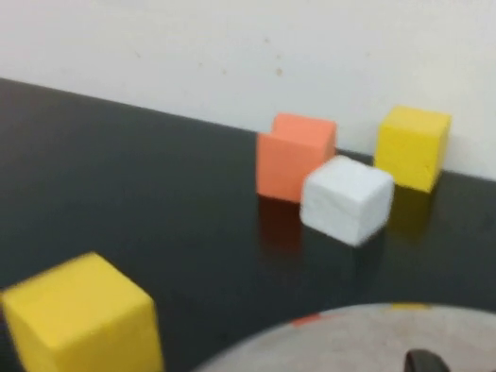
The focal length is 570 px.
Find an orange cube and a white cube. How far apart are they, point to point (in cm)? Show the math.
Orange cube: pixel (294, 156), depth: about 30.8 cm
White cube: pixel (347, 199), depth: about 28.1 cm
Difference across the image: about 3.6 cm
Depth difference = 30.8 - 28.1 = 2.7 cm
Total distance = sqrt(difference across the image^2 + depth difference^2) = sqrt(3.6^2 + 2.7^2) = 4.5 cm
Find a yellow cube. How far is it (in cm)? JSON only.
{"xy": [81, 329], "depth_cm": 17.5}
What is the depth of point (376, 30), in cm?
34.4
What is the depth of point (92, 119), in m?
0.405
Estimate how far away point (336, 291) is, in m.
0.259
